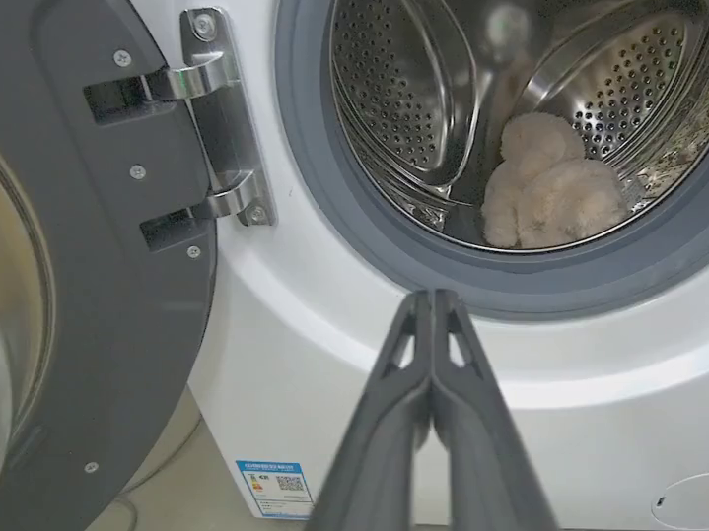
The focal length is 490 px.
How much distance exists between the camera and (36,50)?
0.795 ft

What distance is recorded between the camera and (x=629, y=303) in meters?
0.34

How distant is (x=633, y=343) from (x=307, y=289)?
27.0cm

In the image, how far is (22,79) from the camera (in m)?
0.24

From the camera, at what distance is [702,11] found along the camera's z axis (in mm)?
538

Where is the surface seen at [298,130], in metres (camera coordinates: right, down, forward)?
(-0.037, -0.089, 0.331)

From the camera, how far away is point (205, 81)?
298 mm

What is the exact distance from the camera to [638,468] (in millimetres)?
414

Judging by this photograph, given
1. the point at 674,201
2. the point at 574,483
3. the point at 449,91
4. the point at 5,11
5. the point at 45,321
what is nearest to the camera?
the point at 5,11

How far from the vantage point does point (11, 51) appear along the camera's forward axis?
23.7 cm

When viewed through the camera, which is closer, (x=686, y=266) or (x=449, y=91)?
(x=686, y=266)

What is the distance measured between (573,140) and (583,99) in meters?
0.10

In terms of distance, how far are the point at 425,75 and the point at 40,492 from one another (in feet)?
1.95

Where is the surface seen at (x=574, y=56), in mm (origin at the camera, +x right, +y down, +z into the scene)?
(288, -280, 605)

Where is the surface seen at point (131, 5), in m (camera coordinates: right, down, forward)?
(-0.114, -0.135, 0.271)

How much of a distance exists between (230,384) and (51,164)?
0.25m

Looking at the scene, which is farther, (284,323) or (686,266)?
(284,323)

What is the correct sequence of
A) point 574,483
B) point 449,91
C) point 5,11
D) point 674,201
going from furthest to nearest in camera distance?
point 449,91
point 574,483
point 674,201
point 5,11

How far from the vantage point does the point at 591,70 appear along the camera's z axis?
60.6cm

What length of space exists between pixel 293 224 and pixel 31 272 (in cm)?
15.8

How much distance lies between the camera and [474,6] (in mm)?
604

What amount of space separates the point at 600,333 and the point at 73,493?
388 millimetres
